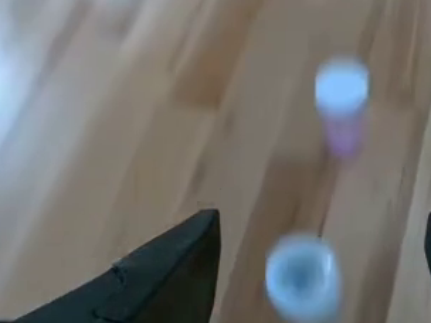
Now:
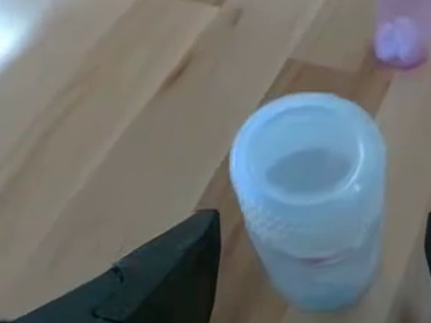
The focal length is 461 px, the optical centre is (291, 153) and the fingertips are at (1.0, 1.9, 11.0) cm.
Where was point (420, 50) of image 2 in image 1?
[355, 143]
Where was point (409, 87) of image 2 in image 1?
[351, 168]
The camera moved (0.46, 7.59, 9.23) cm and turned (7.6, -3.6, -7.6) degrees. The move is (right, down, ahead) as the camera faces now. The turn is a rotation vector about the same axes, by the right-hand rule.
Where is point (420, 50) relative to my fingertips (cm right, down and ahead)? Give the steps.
In image 1: (355, 143)
Lens distortion: small
Corrected for the turn = (355, 143) rotated by (-7.6, 3.6, 7.6) degrees = (382, 215)
Disparity in y = 215 - 50 = 165 px
Pixels from centre = 215 - 153 = 62 px
Depth = (focal length * move down - pixels from centre * move ahead) / disparity = (461 * 7.59 - 62 * 9.23) / 165 = (3498.99 - 572.26) / 165 = 2926.73 / 165 = 17.7 cm
Right of the camera = (x - centre x) * depth / focal length = (420 - 291) * 17.7 / 461 = 5.0 cm
Down from the camera = (y - centre y) * depth / focal length = (50 - 153) * 17.7 / 461 = -4.0 cm
From the fingertips = (right, down, depth) - fingertips = (5.0, -4.0, 17.7) - (1.0, 1.9, 11.0) = (4.0, -5.9, 6.7) cm
Between the fingers? no
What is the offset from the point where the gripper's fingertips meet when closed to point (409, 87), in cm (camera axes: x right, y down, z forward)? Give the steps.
In image 1: (351, 168)
Lens distortion: small
Corrected for the turn = (351, 168) rotated by (-7.6, 3.6, 7.6) degrees = (375, 240)
Disparity in y = 240 - 87 = 153 px
Pixels from centre = 240 - 153 = 87 px
Depth = (focal length * move down - pixels from centre * move ahead) / disparity = (461 * 7.59 - 87 * 9.23) / 153 = (3498.99 - 803.01) / 153 = 2695.98 / 153 = 17.6 cm
Right of the camera = (x - centre x) * depth / focal length = (409 - 291) * 17.6 / 461 = 4.5 cm
Down from the camera = (y - centre y) * depth / focal length = (87 - 153) * 17.6 / 461 = -2.5 cm
From the fingertips = (right, down, depth) - fingertips = (4.5, -2.5, 17.6) - (1.0, 1.9, 11.0) = (3.5, -4.4, 6.6) cm
Between the fingers? no
